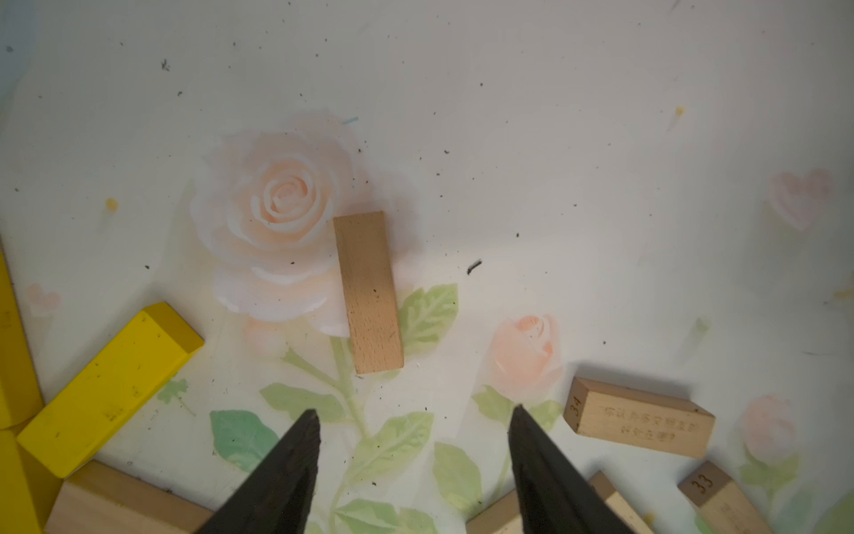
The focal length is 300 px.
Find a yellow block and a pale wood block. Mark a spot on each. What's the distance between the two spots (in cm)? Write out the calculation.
Yellow block: pixel (143, 357), depth ≈ 14.6 cm
Pale wood block: pixel (609, 412), depth ≈ 16.1 cm
Gap in the image plane ≈ 23.9 cm
Depth gap = 16.1 − 14.6 = 1.5 cm
Distance = √(gap in the image plane² + depth gap²) = √(23.9² + 1.5²) = 23.9 cm
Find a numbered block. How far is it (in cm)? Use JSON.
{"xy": [713, 492], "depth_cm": 17.1}
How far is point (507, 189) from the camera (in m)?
0.160
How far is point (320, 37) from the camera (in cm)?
14.9
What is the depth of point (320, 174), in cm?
15.6
